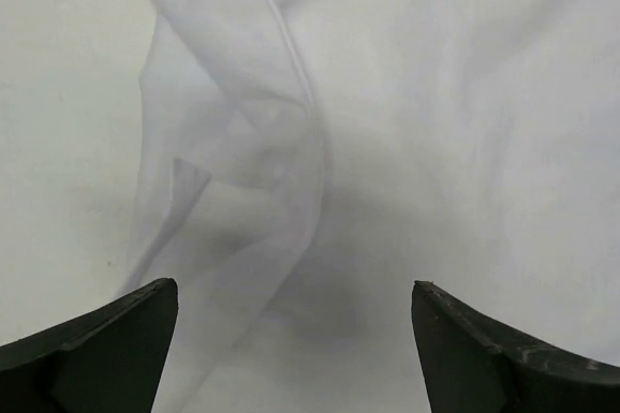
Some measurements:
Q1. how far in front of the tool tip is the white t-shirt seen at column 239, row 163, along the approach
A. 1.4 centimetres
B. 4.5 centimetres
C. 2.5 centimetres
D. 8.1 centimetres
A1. D.

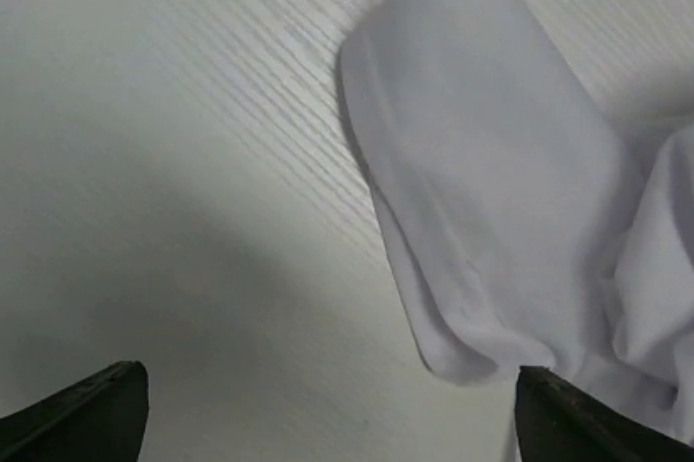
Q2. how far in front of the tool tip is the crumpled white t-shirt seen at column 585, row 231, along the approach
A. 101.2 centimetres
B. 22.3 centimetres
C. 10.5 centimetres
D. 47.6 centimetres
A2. C.

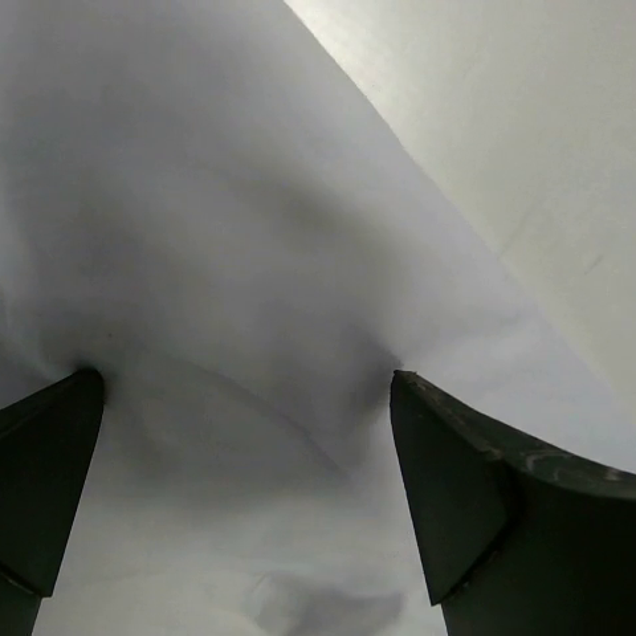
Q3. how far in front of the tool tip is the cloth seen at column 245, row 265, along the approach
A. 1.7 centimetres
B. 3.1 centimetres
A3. A.

